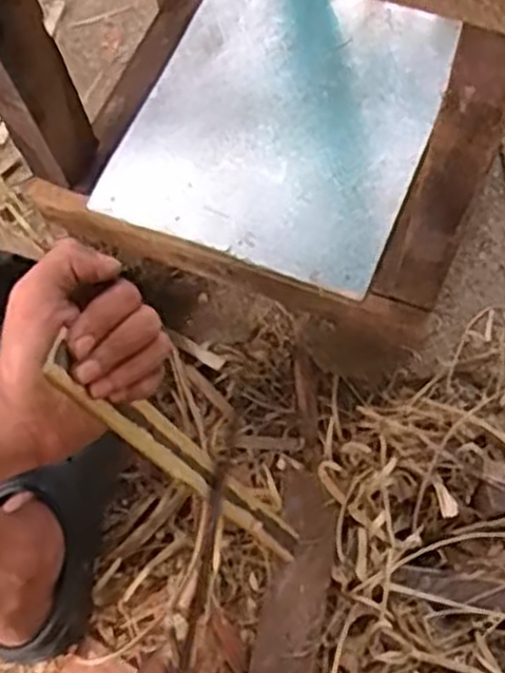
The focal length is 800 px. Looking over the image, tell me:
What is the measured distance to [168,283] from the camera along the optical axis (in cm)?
87.8

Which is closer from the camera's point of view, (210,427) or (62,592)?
(62,592)

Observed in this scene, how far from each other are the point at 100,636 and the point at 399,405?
35.9 cm

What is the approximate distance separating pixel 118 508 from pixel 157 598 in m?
0.096

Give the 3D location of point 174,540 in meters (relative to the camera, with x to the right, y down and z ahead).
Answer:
(-0.073, 0.192, 0.764)

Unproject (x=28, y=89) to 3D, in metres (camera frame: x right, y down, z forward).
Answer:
(-0.185, -0.205, 0.668)

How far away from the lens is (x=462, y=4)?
0.353 metres

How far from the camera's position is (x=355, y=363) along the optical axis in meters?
0.833

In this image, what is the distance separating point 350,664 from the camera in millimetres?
717

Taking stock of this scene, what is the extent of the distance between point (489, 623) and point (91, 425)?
1.441 feet

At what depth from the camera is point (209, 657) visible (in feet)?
2.426

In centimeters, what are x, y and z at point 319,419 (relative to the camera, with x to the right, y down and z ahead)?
(6.9, 8.3, 81.0)

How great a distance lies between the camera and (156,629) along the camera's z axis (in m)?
0.754

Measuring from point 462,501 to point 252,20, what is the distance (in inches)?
21.23

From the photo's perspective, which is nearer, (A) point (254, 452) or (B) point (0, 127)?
(A) point (254, 452)

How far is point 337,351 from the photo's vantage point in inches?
32.95

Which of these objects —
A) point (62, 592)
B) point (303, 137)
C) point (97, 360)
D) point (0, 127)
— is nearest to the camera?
point (97, 360)

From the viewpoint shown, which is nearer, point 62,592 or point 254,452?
point 62,592

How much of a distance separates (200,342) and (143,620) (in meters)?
0.281

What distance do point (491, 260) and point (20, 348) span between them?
58.9cm

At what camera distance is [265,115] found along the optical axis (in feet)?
2.641

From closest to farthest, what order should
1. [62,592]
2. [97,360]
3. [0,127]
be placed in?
[97,360]
[62,592]
[0,127]

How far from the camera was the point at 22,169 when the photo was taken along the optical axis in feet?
3.070
